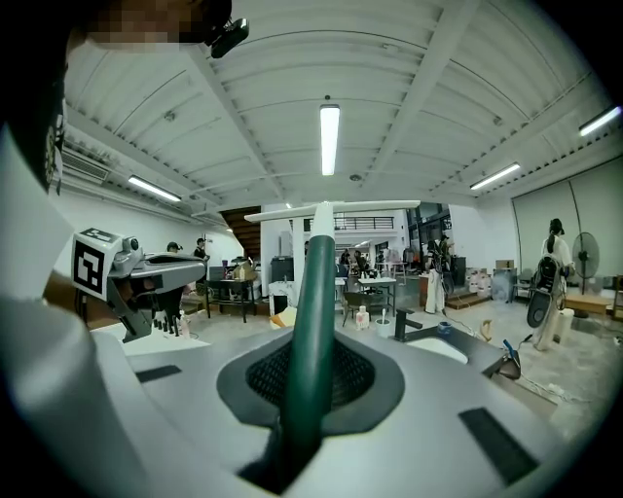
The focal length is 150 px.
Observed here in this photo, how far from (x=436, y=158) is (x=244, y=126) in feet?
10.050

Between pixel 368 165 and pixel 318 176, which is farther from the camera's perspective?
pixel 318 176

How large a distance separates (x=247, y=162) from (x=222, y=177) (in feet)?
2.466

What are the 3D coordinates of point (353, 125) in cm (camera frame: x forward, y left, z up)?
(151.9, -51.5, 160.9)

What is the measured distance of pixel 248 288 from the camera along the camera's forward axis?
10.551ft

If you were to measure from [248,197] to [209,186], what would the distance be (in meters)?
1.038

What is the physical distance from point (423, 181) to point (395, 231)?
3.895m

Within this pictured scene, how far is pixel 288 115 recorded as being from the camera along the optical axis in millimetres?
1355

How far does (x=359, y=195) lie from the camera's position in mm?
3238

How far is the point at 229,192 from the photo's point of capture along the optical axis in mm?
3122

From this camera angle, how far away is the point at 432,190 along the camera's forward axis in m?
3.045

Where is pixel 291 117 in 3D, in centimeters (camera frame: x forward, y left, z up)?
(138.5, 26.4, 159.7)

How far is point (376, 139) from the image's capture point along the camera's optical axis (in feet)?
5.684

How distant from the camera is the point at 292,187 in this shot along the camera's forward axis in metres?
3.227

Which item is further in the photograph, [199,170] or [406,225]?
[406,225]

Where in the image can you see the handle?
[310,322]

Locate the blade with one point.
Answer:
(327, 210)

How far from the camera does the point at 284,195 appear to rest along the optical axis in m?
3.302

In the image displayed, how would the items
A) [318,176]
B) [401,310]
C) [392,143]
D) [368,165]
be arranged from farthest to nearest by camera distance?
1. [318,176]
2. [368,165]
3. [392,143]
4. [401,310]
